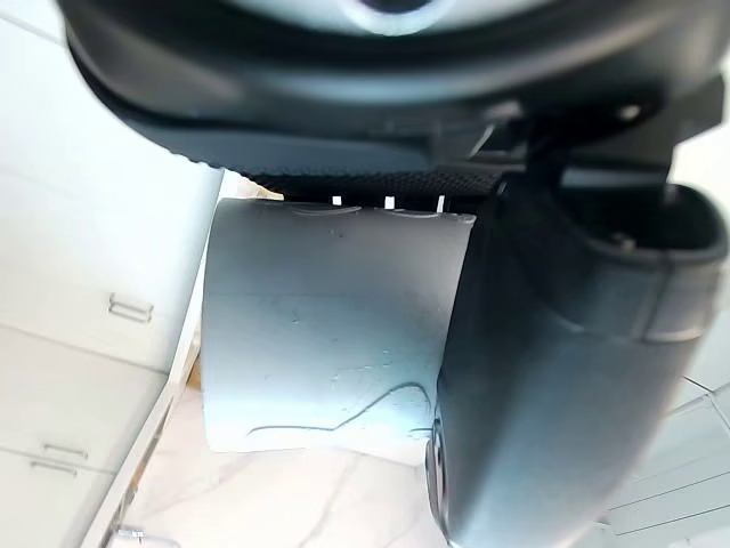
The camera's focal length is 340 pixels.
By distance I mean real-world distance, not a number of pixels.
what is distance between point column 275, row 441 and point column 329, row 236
Approximately 2.0 in.
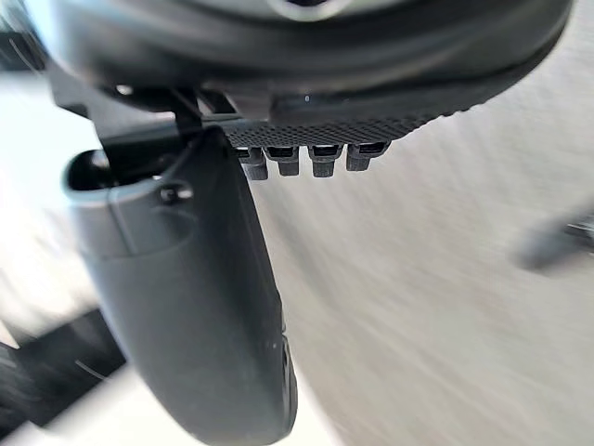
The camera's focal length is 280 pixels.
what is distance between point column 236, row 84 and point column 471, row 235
Approximately 25.7 in.
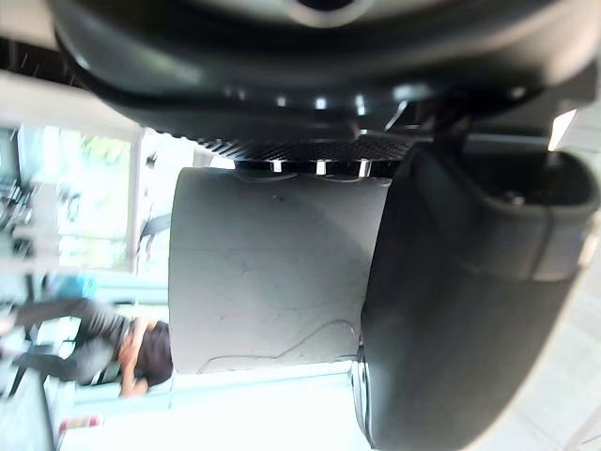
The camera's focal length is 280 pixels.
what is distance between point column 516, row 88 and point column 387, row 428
Approximately 3.0 in.
